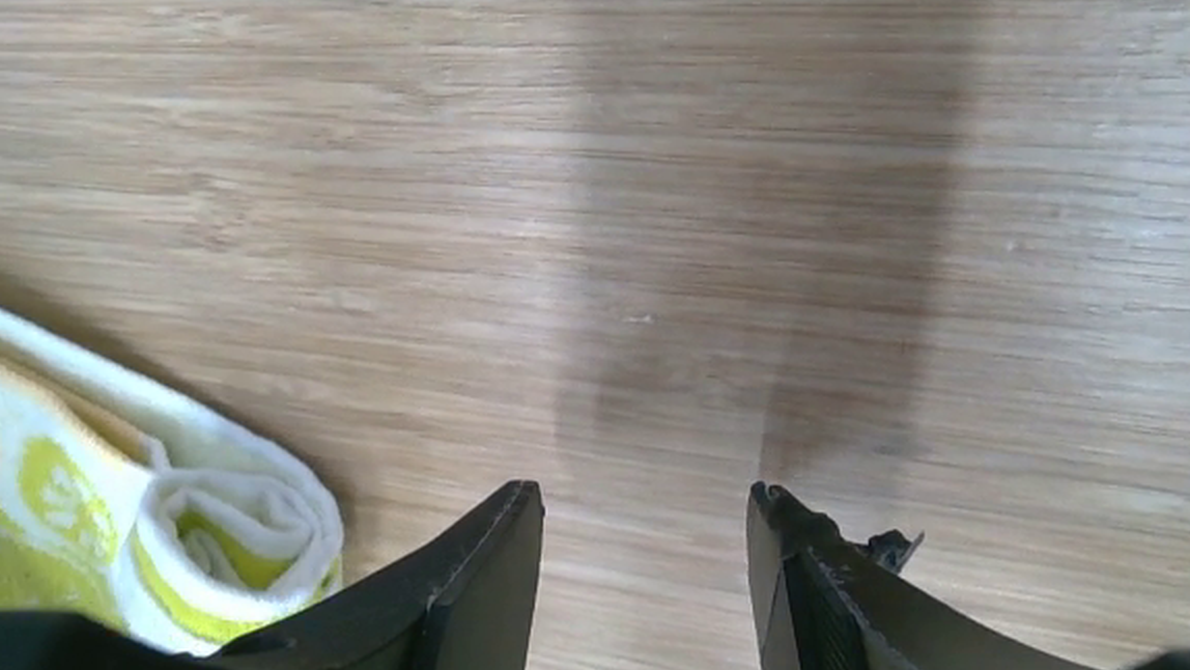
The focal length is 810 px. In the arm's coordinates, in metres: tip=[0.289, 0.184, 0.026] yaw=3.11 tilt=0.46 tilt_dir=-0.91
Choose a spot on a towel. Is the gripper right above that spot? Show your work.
Towel: pixel (144, 513)
Going straight down, the gripper lands at: (662, 463)
Offset right in the image: about -0.111 m
Offset up in the image: about -0.020 m
Image right, in the arm's axes = (cos(yaw), sin(yaw)) = (cos(3.11), sin(3.11)) = (-1.000, 0.032)
Image up, in the arm's axes = (-sin(yaw), cos(yaw)) = (-0.032, -1.000)
Move = offset right * image right + offset up * image up = -0.111 * (-1.000, 0.032) + (-0.020) * (-0.032, -1.000) = (0.112, 0.016) m
New position = tip + move = (0.289, 0.184) + (0.112, 0.016) = (0.401, 0.200) m
Length of the move = sqrt(0.112^2 + 0.016^2) = 0.113 m
Lined up (within 0.02 m)? 0.113 >= 0.02, so no
